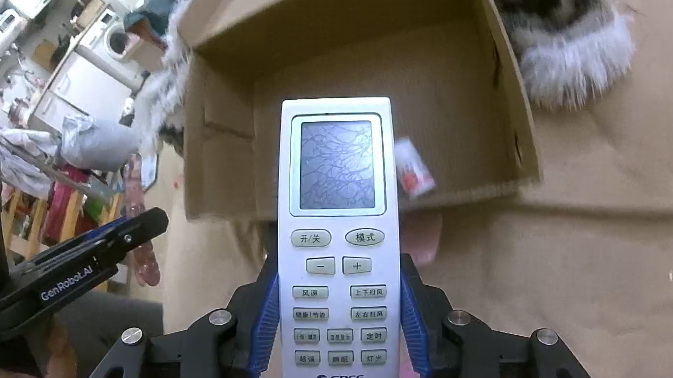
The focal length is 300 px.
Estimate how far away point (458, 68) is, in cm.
25.7
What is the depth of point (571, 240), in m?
0.18
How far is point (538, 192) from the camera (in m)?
0.21
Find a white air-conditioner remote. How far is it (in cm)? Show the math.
Position in the image: (339, 252)
Edges: (278, 251), (399, 248)
Span in pixels = sqrt((399 - 278)**2 + (251 - 248)**2) = 121 px
Actual span ~ 4.4 cm
Distance = focal length * actual span / span in pixels = 300 * 4.4 / 121 = 10.9 cm
